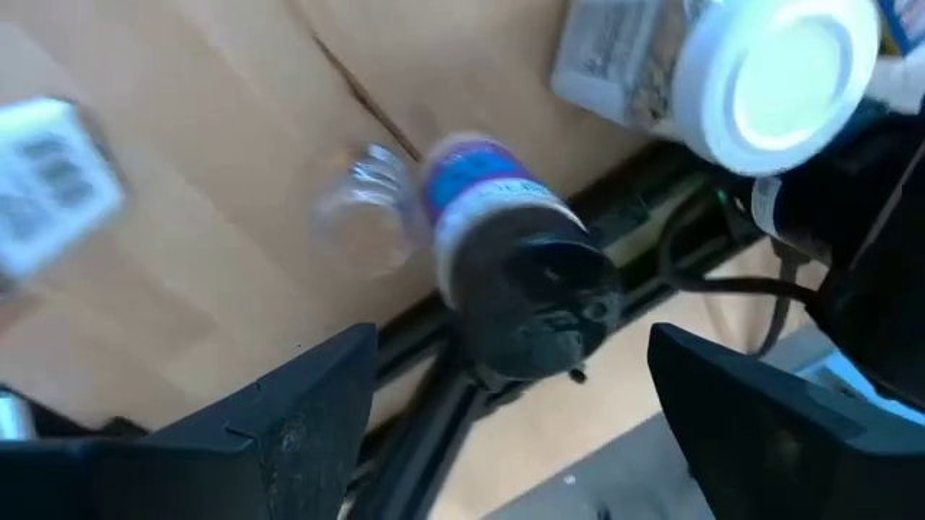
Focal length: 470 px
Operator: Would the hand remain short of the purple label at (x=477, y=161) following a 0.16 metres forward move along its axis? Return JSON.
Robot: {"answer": false}
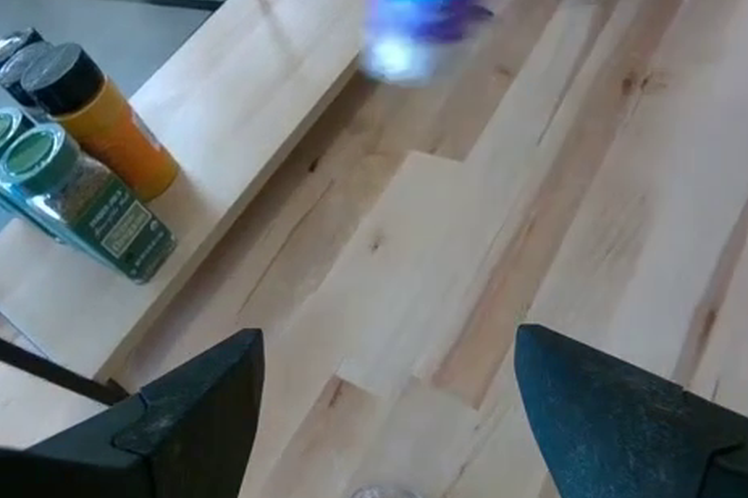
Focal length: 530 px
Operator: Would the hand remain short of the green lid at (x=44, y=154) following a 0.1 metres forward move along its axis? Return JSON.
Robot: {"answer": true}
